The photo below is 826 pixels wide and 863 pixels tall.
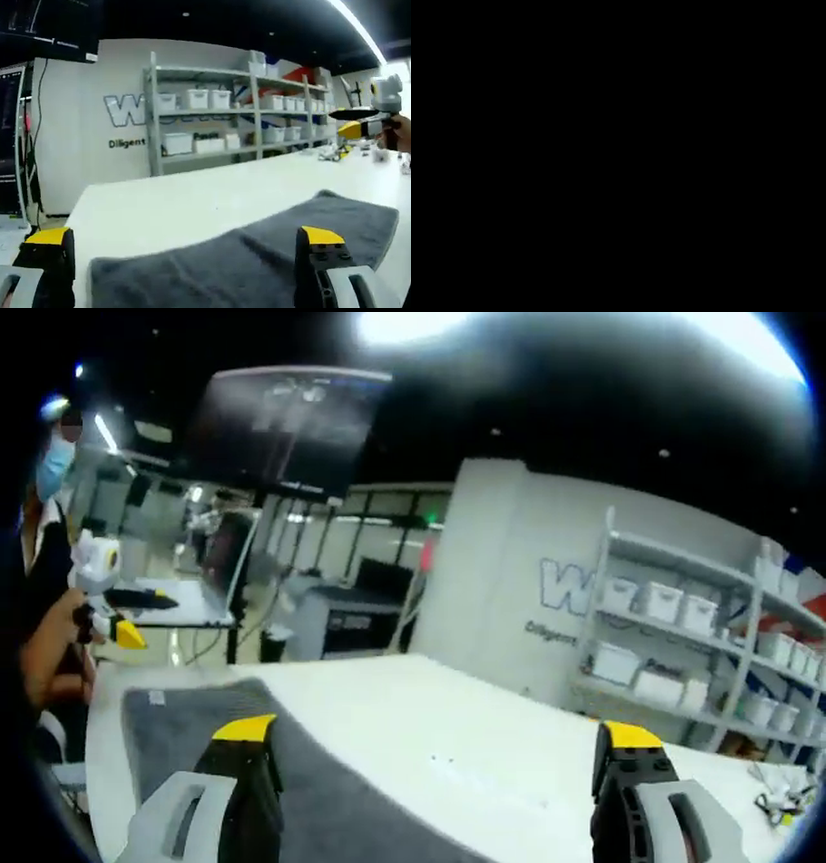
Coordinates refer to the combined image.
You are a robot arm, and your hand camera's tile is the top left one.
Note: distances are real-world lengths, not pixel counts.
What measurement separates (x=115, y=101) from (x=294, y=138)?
3192 millimetres

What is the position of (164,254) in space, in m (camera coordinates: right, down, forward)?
(-0.079, 0.212, 0.356)

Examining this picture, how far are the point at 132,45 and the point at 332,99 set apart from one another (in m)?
4.898

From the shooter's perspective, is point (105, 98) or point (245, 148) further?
point (245, 148)

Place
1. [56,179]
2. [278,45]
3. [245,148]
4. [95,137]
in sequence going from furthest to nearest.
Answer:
[278,45] → [245,148] → [95,137] → [56,179]

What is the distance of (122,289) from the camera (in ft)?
0.783

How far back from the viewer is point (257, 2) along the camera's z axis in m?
2.085

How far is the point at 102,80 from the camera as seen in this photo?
2330 millimetres

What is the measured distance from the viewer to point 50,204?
1894mm

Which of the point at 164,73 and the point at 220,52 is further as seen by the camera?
the point at 220,52

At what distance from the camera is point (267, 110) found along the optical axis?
294.7 cm

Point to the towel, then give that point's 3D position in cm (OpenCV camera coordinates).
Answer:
(234, 283), at (5.5, 21.5, 26.7)

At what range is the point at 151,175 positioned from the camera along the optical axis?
2765 mm

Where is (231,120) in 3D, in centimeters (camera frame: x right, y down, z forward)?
(47.1, -58.0, 336.4)

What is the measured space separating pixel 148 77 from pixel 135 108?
49.1 centimetres

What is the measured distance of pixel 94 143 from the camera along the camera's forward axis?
91.82 inches

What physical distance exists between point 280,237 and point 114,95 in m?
2.714

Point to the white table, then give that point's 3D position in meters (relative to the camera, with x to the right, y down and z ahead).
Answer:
[188, 202], at (-0.060, 0.175, 0.678)

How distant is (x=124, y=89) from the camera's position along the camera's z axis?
8.199ft
